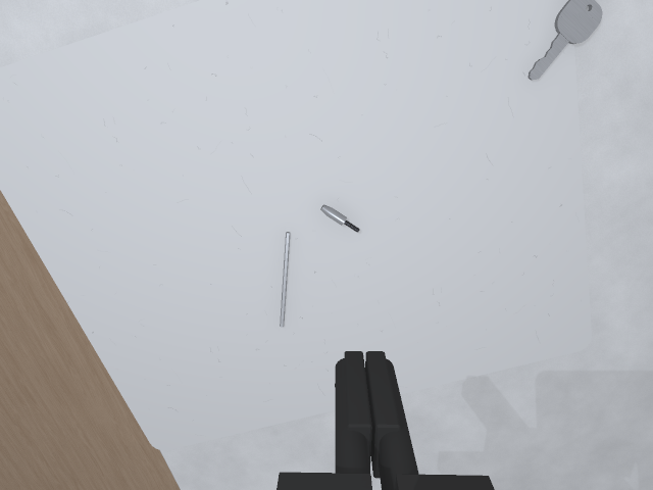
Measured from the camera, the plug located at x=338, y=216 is 30.3 centimeters away.
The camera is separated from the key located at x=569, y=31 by 26.5 centimeters.
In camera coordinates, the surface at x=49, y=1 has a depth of 25.7 centimeters.
